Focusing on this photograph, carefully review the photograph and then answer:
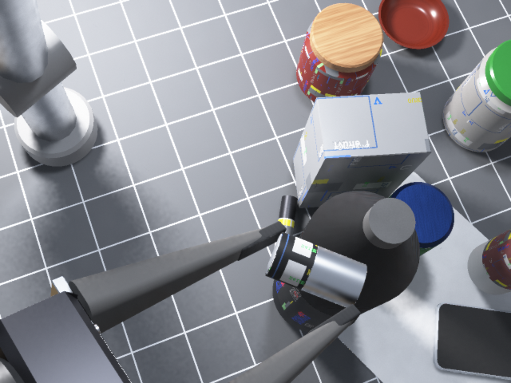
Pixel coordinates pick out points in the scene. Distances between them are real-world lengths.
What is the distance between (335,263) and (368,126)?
0.266 m

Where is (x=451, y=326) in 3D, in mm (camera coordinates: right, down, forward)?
(213, 147, 685)

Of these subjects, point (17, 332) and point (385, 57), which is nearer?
point (17, 332)

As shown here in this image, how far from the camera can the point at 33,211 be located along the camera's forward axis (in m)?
0.698

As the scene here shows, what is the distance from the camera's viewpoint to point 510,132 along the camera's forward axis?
70.1 centimetres

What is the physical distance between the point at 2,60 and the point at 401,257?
1.110 feet

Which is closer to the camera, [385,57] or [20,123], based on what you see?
[20,123]

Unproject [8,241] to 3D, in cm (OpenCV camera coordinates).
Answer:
(-27.0, 5.4, 68.6)

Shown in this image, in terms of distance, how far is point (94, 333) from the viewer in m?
0.257

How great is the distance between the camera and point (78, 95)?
70.7 cm

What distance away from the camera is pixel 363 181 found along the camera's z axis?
0.642m

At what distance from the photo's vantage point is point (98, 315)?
0.282 metres

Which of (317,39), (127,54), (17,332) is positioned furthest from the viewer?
(127,54)

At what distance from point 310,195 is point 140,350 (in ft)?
0.802

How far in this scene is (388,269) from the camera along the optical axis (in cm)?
43.1

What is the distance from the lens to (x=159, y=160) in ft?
2.384

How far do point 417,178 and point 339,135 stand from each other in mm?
208
